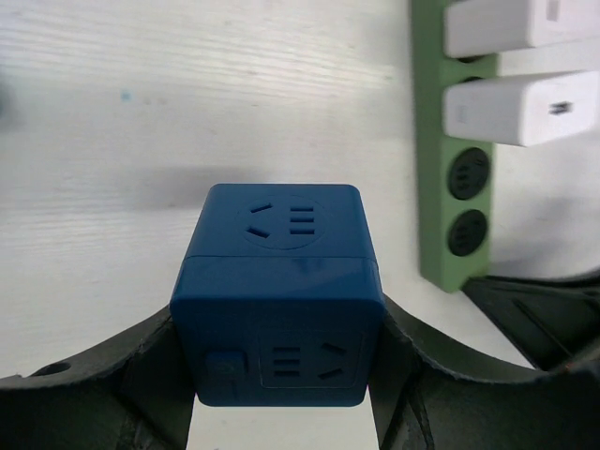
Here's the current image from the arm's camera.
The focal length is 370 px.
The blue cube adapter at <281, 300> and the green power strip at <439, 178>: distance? 0.187 meters
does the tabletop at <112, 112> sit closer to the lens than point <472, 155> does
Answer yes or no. yes
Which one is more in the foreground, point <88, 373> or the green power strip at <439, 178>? point <88, 373>
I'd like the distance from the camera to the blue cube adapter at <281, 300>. 0.095 meters
